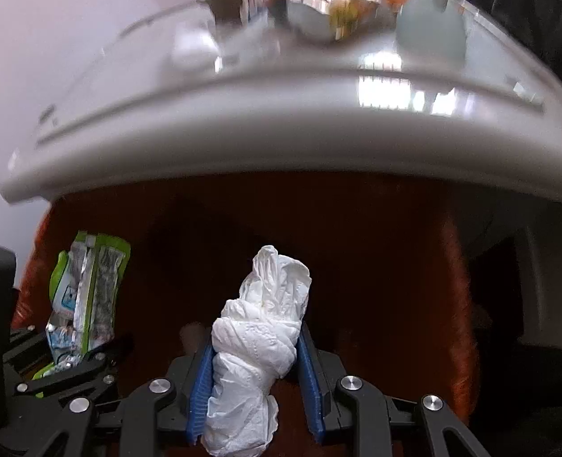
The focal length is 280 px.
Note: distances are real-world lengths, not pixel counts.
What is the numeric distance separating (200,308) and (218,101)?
334mm

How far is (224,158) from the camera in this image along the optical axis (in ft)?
0.45

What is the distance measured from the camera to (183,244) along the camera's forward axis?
263 mm

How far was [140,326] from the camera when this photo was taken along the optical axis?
33.5 centimetres

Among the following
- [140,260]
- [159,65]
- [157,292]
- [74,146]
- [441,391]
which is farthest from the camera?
[157,292]

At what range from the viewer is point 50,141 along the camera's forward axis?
20.2cm

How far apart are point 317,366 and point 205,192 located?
0.482 ft

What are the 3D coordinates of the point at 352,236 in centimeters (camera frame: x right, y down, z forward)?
(5.6, 0.6, 21.1)

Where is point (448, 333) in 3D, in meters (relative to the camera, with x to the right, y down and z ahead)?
(0.090, 0.051, 0.118)

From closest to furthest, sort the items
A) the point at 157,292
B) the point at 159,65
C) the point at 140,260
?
the point at 159,65, the point at 140,260, the point at 157,292

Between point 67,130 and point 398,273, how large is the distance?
334 mm

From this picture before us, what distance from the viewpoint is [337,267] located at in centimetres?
26.0

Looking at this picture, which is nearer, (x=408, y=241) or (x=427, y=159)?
(x=427, y=159)

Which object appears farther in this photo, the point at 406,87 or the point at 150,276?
the point at 150,276

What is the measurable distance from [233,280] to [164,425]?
0.891ft

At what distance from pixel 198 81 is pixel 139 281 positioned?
0.871 ft

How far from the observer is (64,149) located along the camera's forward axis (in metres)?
0.17

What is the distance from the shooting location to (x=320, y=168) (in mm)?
136

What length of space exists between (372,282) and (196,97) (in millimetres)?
227

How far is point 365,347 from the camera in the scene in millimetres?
319

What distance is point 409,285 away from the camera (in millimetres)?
182

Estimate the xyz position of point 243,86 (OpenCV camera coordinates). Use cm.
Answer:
(-2.2, -9.2, 15.8)

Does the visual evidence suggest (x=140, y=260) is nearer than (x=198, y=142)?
No
